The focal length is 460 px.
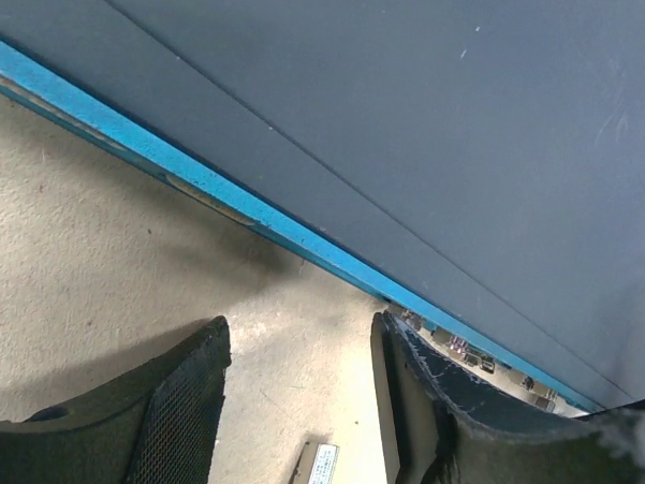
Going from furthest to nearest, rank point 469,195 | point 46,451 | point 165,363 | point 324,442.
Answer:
point 324,442, point 469,195, point 165,363, point 46,451

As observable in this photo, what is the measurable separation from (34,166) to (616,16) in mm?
235

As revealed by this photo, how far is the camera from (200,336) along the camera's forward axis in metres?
0.124

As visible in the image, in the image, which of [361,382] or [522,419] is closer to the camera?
[522,419]

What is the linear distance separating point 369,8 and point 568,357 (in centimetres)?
20.2

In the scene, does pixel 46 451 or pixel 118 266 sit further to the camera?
pixel 118 266

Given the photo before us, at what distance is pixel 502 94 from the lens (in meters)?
0.158

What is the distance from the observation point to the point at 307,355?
179mm

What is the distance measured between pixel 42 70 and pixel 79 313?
2.85 inches

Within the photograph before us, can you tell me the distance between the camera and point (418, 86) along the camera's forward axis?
132 millimetres

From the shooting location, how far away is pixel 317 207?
4.53 inches

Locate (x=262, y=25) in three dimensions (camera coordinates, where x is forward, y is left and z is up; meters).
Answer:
(0.099, 0.013, 0.047)

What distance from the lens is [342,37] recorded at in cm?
11.3

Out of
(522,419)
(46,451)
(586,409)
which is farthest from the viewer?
(586,409)

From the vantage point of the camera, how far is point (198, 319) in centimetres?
14.8

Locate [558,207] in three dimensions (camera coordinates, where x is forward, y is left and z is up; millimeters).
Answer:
(198, -103, 15)

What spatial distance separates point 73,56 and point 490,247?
14.3 cm

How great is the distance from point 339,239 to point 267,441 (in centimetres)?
9.7

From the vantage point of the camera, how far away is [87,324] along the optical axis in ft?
0.419

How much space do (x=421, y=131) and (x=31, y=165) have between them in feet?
0.341

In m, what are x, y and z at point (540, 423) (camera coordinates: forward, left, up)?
(0.071, -0.034, -0.028)

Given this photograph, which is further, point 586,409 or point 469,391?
point 586,409

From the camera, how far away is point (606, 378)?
0.276 meters
